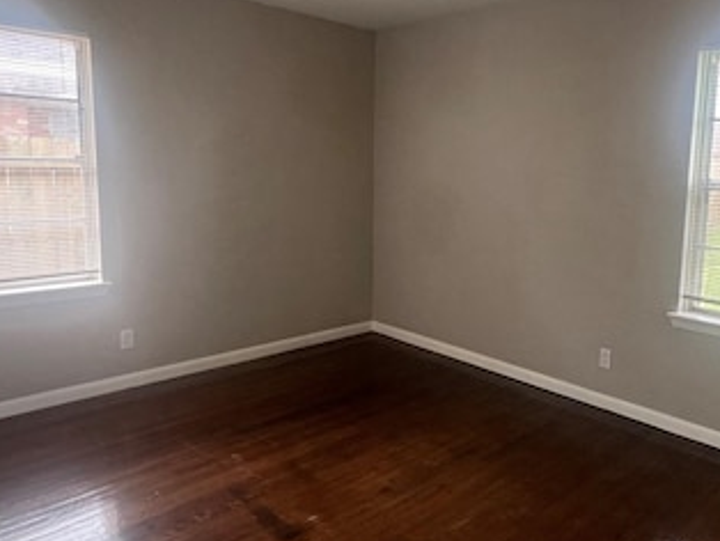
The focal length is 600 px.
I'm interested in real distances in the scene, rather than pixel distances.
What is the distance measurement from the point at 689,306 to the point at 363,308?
2.82 meters

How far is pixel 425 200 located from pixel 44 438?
2.69 meters

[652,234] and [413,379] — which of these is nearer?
[652,234]

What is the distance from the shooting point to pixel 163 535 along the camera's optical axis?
2.57m

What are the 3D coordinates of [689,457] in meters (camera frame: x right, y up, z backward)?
(1.67, -0.95, -2.80)

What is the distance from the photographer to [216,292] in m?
4.42

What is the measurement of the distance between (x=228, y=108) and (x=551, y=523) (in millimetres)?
3231

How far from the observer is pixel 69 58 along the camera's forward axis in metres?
3.78

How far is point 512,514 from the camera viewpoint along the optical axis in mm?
2492

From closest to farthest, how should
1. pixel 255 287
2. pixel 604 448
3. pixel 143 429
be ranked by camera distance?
pixel 604 448, pixel 143 429, pixel 255 287

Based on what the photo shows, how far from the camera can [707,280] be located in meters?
2.89

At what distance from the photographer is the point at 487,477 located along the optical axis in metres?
2.79

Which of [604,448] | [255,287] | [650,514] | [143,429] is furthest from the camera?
[255,287]

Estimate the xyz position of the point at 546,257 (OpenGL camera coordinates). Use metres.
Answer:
(1.21, 0.08, -3.67)

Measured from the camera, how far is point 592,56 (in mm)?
3240

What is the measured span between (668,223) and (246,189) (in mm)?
2820

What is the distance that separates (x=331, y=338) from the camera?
505 cm

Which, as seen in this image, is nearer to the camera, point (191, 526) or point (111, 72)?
point (191, 526)

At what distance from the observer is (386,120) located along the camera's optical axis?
190 inches

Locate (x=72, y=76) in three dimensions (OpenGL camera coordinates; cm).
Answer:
(-156, 111, -380)

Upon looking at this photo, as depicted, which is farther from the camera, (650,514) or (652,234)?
(652,234)

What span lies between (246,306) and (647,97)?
3.04 metres

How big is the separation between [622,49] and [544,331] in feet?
5.86
